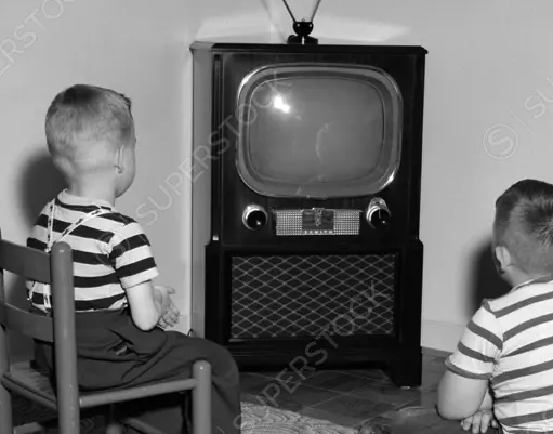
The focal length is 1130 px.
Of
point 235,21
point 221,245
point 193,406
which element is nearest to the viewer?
point 193,406

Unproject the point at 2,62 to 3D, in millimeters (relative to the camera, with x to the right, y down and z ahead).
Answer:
(-648, -366, 2694)

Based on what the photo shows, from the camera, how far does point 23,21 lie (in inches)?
108

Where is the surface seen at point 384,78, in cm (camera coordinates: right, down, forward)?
(28, -35, 288)

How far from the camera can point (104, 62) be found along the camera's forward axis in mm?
2971

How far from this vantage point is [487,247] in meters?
3.21

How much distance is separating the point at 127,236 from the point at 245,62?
104 centimetres

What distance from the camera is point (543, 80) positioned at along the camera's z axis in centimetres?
307

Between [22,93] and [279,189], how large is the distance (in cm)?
67

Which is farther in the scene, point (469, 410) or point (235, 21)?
point (235, 21)

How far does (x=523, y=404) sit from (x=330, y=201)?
3.33 ft

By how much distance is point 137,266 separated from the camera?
1.86 m

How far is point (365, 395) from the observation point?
2.88 meters

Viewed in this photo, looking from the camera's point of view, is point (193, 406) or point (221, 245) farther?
point (221, 245)

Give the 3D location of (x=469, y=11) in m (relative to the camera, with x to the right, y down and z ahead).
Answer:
(0.54, -0.57, 3.16)

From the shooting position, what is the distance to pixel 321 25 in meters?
3.41

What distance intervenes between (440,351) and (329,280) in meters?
0.58

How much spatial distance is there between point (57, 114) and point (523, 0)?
1604 millimetres

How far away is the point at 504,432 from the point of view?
205 centimetres

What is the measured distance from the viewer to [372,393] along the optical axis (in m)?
2.90

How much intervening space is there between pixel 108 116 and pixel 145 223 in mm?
1257

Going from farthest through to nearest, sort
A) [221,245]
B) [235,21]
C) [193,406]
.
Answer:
[235,21] > [221,245] > [193,406]
